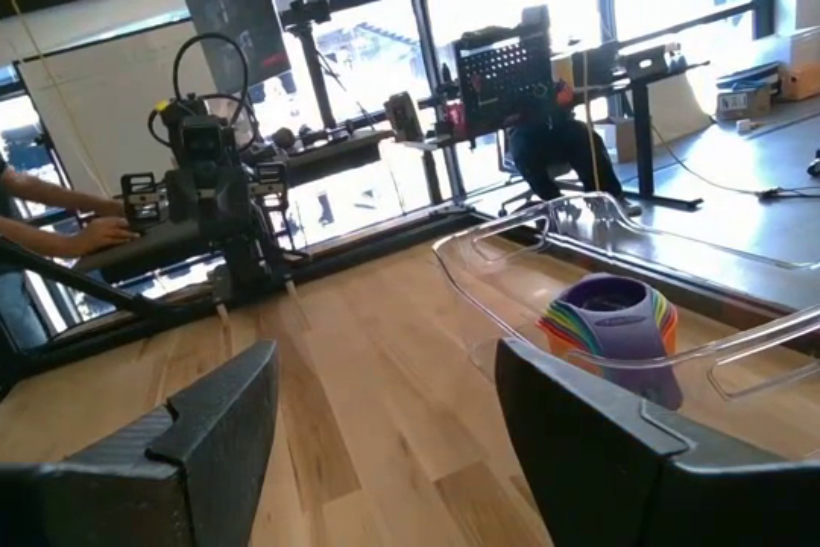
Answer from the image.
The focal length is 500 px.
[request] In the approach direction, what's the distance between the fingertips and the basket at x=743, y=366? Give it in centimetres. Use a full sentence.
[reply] The along-axis distance from the fingertips to the basket at x=743, y=366 works out to 20.5 centimetres.
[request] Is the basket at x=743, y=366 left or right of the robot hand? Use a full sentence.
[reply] The basket at x=743, y=366 is positioned to the gripper's right.
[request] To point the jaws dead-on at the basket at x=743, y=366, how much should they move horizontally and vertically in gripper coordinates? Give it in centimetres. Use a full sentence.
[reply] To center the basket at x=743, y=366 on the tool axis, the gripper moves 26.8 centimetres to the right and 12.5 centimetres down.
